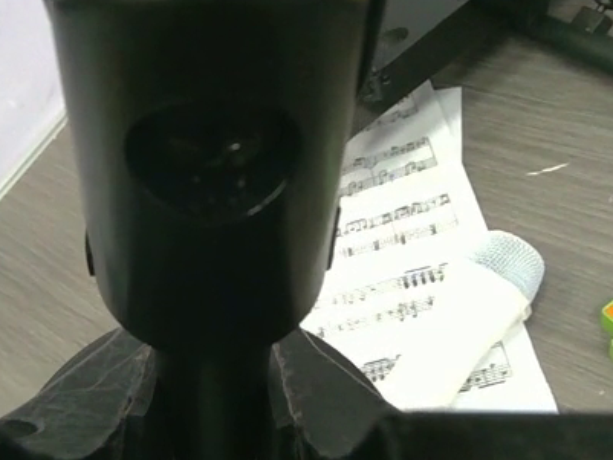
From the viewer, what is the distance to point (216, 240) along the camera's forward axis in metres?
0.066

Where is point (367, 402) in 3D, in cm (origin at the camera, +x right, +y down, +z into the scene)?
(0.8, 2.2, 8.7)

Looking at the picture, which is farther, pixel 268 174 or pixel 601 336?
pixel 601 336

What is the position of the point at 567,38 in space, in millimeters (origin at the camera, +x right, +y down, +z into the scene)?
(170, -126, 455)

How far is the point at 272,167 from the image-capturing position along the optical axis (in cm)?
6.3

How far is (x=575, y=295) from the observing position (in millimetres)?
387

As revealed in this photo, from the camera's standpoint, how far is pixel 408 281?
1.378ft

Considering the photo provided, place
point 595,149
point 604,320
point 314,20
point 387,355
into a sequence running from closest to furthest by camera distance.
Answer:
1. point 314,20
2. point 604,320
3. point 387,355
4. point 595,149

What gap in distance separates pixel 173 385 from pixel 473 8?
14.88 inches

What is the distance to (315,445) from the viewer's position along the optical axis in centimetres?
7.0

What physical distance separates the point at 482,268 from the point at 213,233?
0.311 meters

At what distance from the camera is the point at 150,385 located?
9.5cm

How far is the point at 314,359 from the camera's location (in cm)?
10.2

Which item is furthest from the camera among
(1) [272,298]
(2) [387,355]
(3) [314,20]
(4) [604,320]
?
(2) [387,355]

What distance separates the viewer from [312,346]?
0.108m

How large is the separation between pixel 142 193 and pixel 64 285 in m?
0.482

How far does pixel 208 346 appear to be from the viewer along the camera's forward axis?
0.259 feet

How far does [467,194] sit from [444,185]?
0.017 meters

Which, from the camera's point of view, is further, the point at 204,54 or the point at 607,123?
the point at 607,123

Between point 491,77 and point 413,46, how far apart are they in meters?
0.116

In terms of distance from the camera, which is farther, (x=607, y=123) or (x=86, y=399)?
(x=607, y=123)

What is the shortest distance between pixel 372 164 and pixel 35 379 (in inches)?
11.42

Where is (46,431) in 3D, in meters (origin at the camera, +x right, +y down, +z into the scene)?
(-0.029, 0.022, 0.070)
